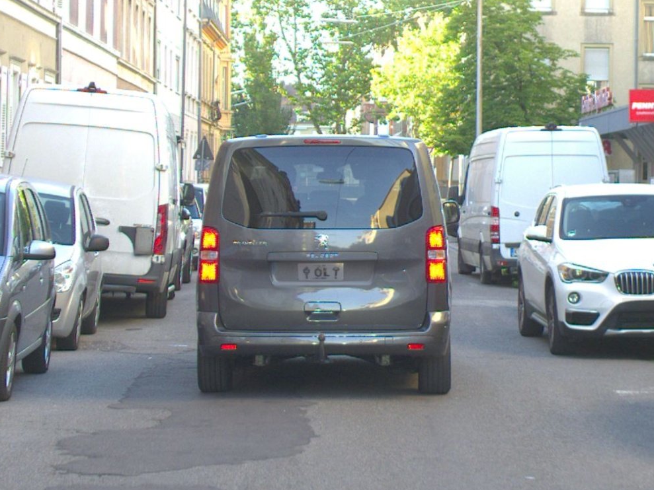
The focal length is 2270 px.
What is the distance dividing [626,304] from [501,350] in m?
1.64

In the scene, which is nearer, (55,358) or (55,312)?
(55,312)

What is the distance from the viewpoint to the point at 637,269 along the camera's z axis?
2070 centimetres

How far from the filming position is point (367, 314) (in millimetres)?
15585

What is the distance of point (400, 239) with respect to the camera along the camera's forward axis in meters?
15.6

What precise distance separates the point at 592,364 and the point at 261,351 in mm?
5400

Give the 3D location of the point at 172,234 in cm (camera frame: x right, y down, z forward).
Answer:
(-172, -12, 2528)

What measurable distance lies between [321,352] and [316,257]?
650 millimetres

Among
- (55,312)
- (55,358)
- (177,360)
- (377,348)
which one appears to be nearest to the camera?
(377,348)

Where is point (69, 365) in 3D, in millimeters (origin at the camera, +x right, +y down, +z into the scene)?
(-2227, 1035, 19618)

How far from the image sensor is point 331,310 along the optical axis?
1561 cm

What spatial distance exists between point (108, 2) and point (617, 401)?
3923 cm

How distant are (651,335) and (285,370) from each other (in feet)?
18.2

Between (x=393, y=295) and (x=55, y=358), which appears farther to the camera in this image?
(x=55, y=358)

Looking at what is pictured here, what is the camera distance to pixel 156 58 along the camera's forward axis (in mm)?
68120

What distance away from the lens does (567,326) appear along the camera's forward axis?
70.8 feet

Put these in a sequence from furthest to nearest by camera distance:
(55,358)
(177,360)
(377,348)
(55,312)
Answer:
(177,360)
(55,358)
(55,312)
(377,348)

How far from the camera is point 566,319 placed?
71.4ft

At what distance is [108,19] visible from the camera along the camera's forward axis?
54.9 m

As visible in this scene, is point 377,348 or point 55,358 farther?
point 55,358

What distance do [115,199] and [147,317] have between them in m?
2.23

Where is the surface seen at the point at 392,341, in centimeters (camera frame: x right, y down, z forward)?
(45, 66, 1557)

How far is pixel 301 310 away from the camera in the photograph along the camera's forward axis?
15621mm
